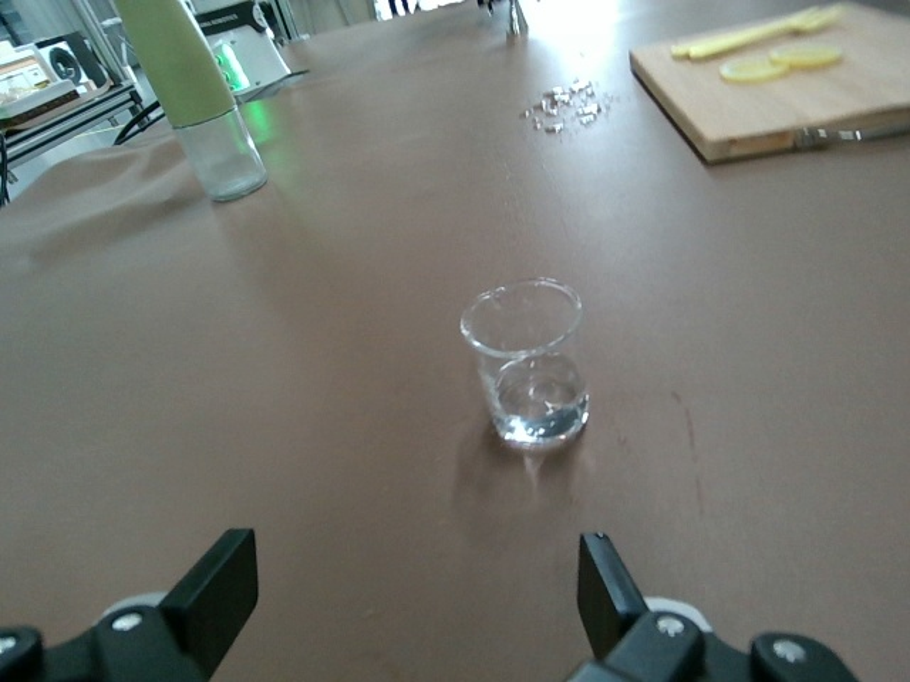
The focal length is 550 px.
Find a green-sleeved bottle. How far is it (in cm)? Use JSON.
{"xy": [195, 91], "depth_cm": 54.2}
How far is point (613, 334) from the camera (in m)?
0.289
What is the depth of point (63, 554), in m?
0.251
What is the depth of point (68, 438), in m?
0.320
